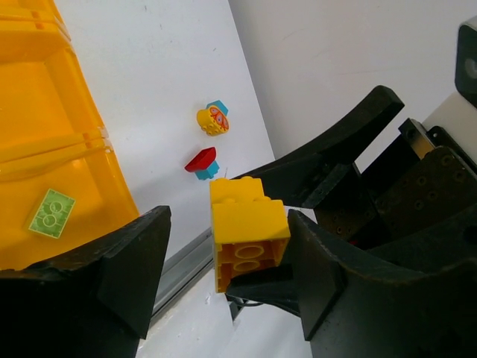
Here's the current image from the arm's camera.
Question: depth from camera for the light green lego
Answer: Depth: 316 millimetres.

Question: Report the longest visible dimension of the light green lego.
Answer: Probably 46 millimetres.

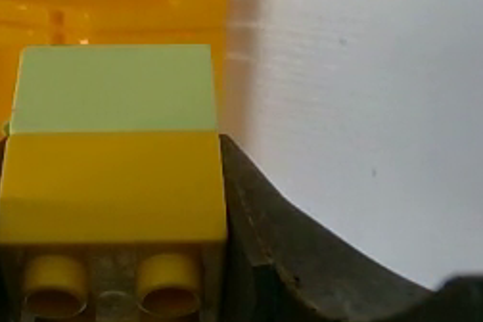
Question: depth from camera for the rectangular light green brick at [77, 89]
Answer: Depth: 121 millimetres.

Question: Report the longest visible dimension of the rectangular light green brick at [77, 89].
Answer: Probably 32 millimetres.

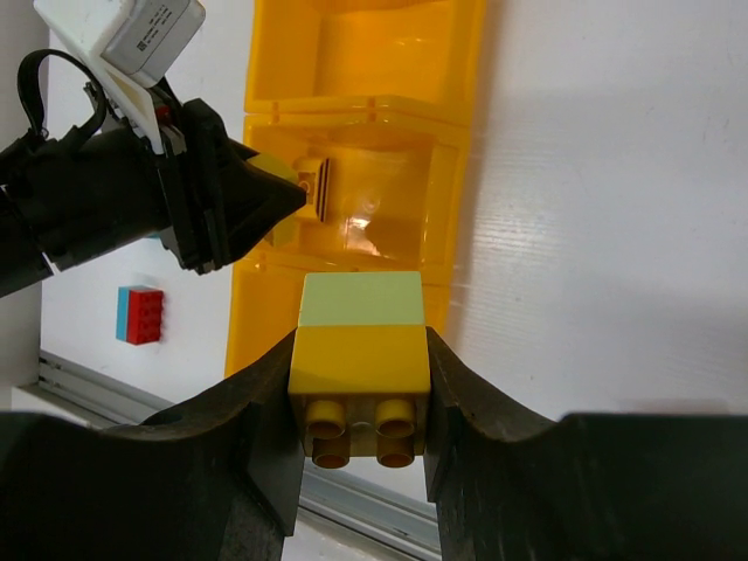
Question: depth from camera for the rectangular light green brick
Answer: Depth: 120 millimetres.

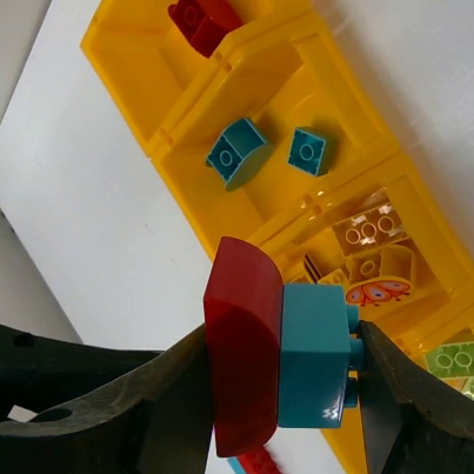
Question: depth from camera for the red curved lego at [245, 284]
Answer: Depth: 122 millimetres.

